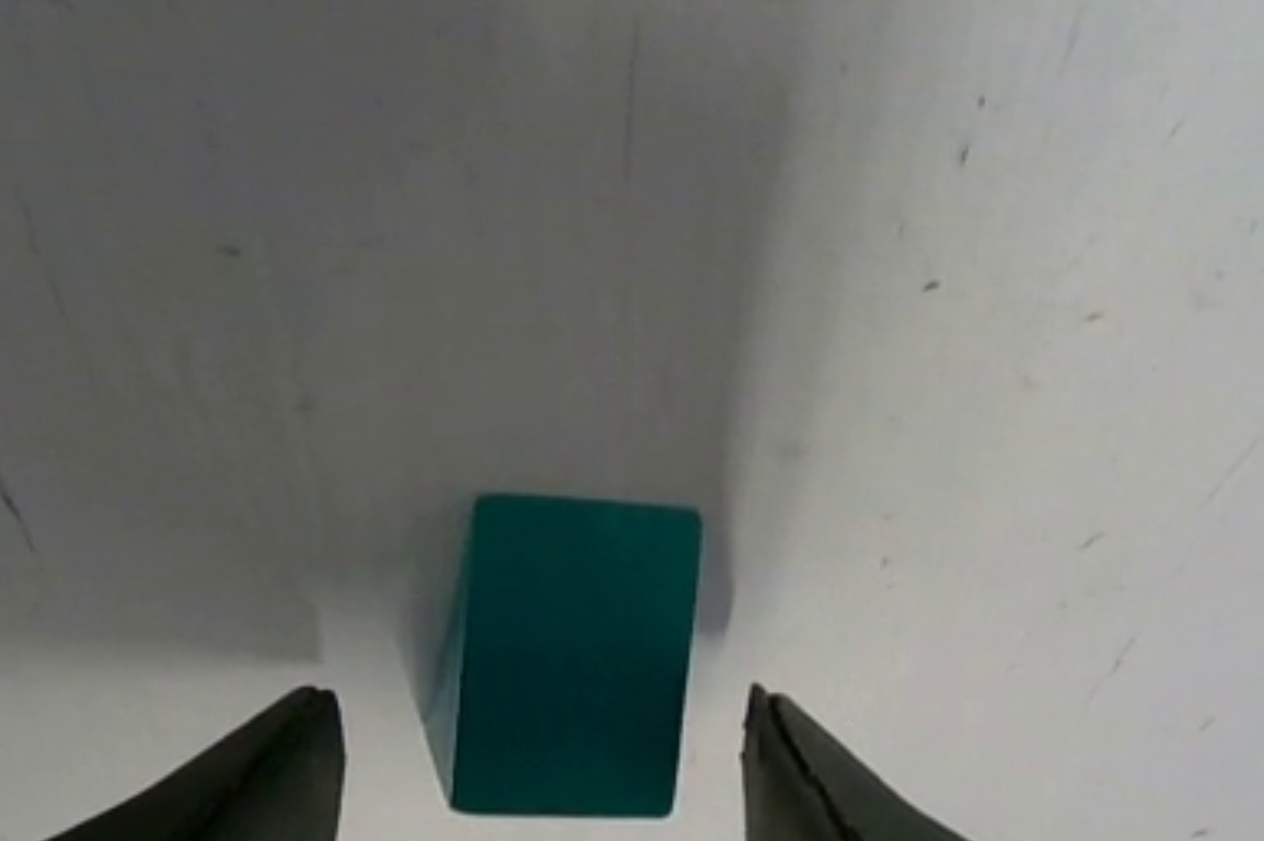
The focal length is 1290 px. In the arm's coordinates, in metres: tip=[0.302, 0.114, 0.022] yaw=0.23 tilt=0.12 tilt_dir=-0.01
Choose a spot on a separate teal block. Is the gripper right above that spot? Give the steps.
Separate teal block: pixel (566, 652)
Spot straight below the gripper: (537, 704)
Error right in the image ≈ 0.003 m
Error up in the image ≈ 0.012 m
Image right, in the arm's axes = (cos(yaw), sin(yaw)) = (cos(0.23), sin(0.23)) = (0.974, 0.228)
Image up, in the arm's axes = (-sin(yaw), cos(yaw)) = (-0.228, 0.974)
Move = error right × image right + error up × image up = 0.003 × (0.974, 0.228) + 0.012 × (-0.228, 0.974) = (0.000, 0.012) m
New position = tip + move = (0.302, 0.114) + (0.000, 0.012) = (0.302, 0.126) m
Distance to move = √(0.000² + 0.012²) = 0.012 m
Lined up (within 0.02 m)? 0.012 < 0.02, so yes
